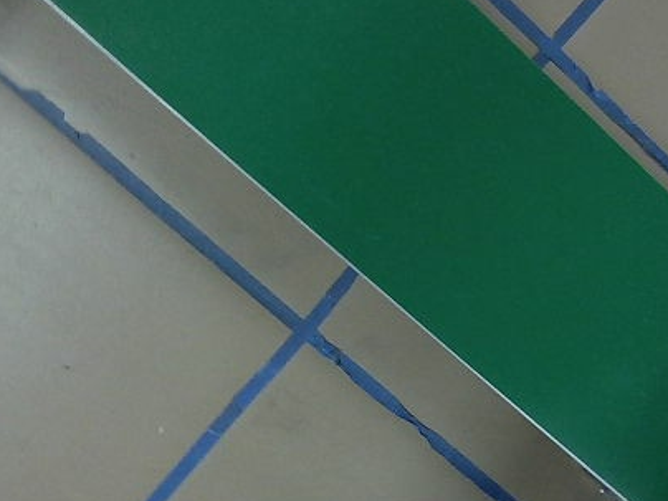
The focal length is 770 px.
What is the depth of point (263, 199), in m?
0.470
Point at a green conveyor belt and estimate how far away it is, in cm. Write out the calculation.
Position in the image: (290, 25)
Edges: (356, 264), (530, 64)
Size in pixels = sqrt((530 - 356)^2 + (264 - 64)^2) = 265 px
Real size ≈ 14.3 cm
Depth = focal length * real size / size in pixels = 770 * 14.3 / 265 = 41.6 cm
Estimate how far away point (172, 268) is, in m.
0.466
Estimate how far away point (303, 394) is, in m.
0.482
